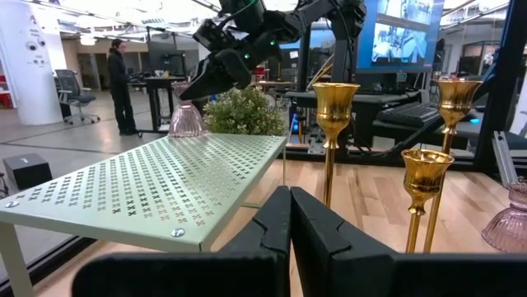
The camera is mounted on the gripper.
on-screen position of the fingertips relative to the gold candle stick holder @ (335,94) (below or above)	below
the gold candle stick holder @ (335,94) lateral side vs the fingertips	right
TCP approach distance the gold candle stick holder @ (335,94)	3 inches
